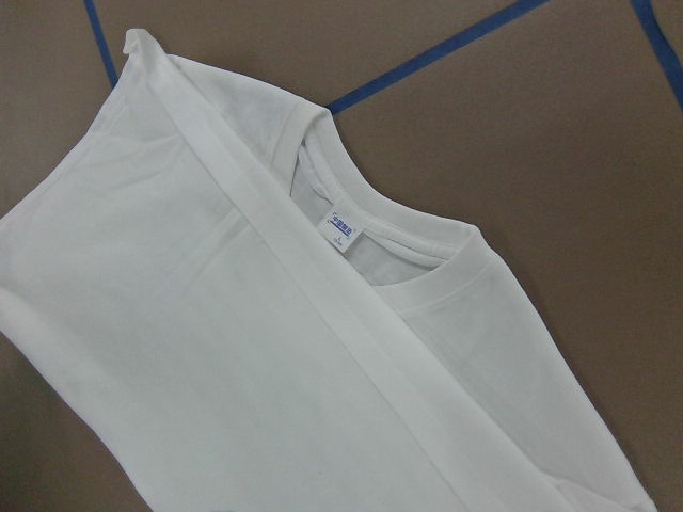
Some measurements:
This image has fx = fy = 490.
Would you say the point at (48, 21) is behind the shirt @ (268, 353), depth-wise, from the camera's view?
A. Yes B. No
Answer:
A
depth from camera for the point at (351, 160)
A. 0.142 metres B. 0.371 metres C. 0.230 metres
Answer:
B
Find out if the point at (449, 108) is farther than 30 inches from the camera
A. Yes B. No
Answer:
B
